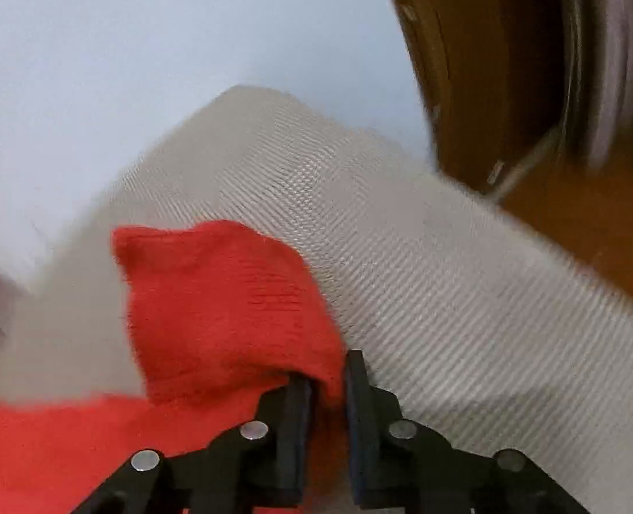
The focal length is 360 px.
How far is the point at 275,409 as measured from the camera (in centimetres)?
9.2

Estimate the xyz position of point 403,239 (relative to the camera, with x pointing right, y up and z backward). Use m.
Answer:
(0.033, 0.007, -0.130)

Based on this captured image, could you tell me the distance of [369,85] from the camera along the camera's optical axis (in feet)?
1.191

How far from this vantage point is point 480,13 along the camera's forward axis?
0.371 metres

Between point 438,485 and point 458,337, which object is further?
point 458,337

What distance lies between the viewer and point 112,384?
6.20 inches

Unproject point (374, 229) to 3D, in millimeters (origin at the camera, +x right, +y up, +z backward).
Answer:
(23, 11, -138)

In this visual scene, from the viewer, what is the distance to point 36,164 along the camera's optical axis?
0.777 feet

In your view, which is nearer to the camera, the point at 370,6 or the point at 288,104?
the point at 288,104

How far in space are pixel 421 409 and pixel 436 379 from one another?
1.0cm

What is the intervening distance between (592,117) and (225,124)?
2.334 feet

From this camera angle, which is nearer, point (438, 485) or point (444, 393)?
point (438, 485)

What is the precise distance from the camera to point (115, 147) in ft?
0.897

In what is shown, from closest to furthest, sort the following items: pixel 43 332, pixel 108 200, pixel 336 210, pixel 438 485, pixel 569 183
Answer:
pixel 438 485
pixel 336 210
pixel 43 332
pixel 108 200
pixel 569 183

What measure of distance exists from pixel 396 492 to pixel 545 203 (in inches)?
31.10

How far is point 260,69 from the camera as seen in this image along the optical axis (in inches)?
11.73

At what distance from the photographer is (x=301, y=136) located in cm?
19.5

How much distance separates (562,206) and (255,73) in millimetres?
691

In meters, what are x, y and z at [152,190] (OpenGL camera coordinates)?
(-0.124, 0.050, -0.243)

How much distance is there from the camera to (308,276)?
13.7 cm

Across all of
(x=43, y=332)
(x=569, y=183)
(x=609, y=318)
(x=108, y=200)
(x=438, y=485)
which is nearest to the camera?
(x=438, y=485)

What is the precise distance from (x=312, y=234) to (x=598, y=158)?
2.613 ft

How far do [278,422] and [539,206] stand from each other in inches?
30.66
